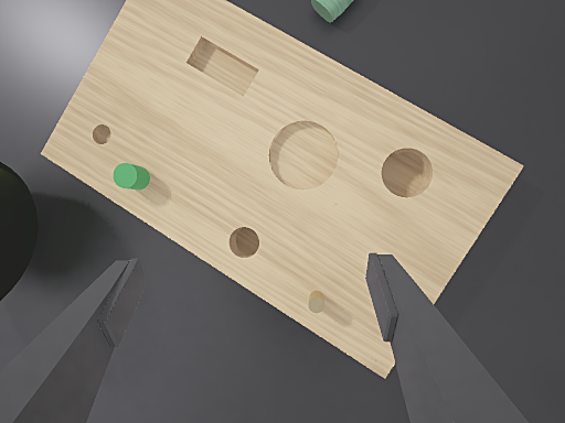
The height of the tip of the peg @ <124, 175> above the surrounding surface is 1.2 centimeters.
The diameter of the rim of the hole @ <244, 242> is 1.5 centimeters.
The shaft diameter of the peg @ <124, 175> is 1.2 centimeters.
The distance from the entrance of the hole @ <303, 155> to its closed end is 0.4 centimeters.
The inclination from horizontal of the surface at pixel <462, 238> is 0°.
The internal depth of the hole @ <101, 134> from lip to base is 0.5 centimeters.
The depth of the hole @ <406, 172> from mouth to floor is 1.5 centimeters.
